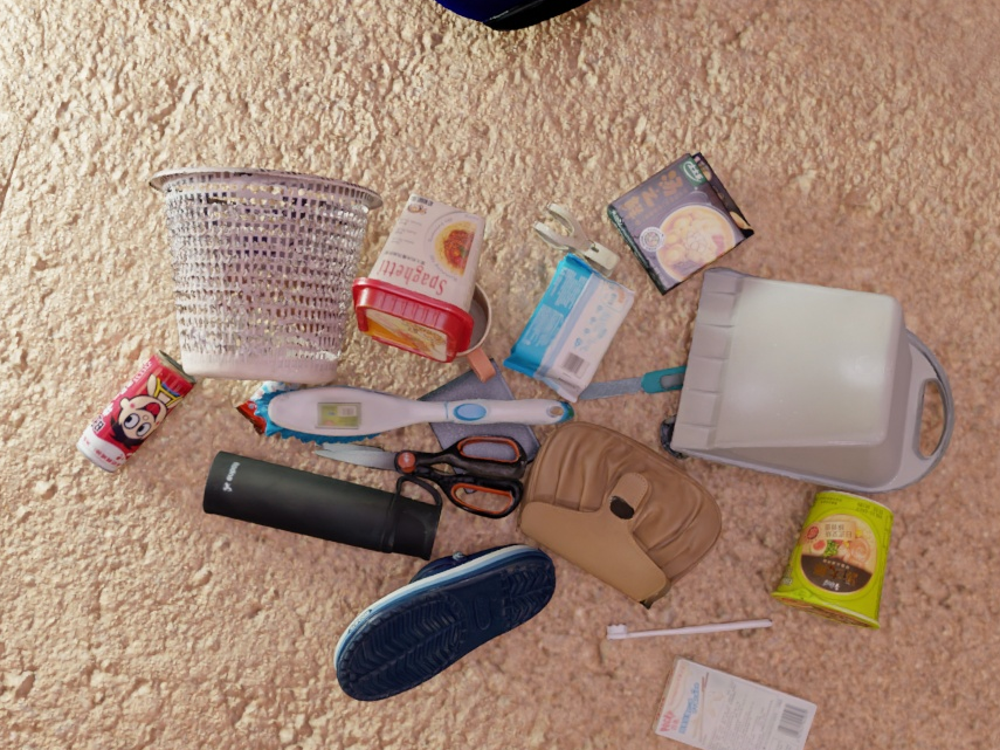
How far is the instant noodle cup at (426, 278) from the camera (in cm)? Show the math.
Opposite edges: (449, 205), (401, 349)
Actual size parallel to the image plane: about 14.4 cm
Apparent size = sqrt((449 - 401)^2 + (349 - 205)^2) = 152 px
Focal length: about 1070 px
Distance from the camera = focal length * actual size / apparent size = 1070 * 14.4 / 152 = 101.4 cm
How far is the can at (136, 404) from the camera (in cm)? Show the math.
Opposite edges: (180, 365), (90, 461)
Actual size parallel to the image plane: about 14.0 cm
Apparent size = sqrt((180 - 90)^2 + (461 - 365)^2) = 132 px
Distance from the camera = focal length * actual size / apparent size = 1070 * 14.0 / 132 = 113.5 cm
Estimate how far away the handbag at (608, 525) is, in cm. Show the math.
Opposite edges: (533, 460), (701, 559)
Actual size parallel to the image plane: about 20.3 cm
Apparent size = sqrt((701 - 533)^2 + (559 - 460)^2) = 195 px
Distance from the camera = focal length * actual size / apparent size = 1070 * 20.3 / 195 = 111.4 cm
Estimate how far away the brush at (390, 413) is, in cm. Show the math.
Opposite edges: (241, 403), (563, 421)
Actual size parallel to the image plane: about 33.2 cm
Apparent size = sqrt((563 - 241)^2 + (421 - 403)^2) = 323 px
Distance from the camera = focal length * actual size / apparent size = 1070 * 33.2 / 323 = 110.0 cm
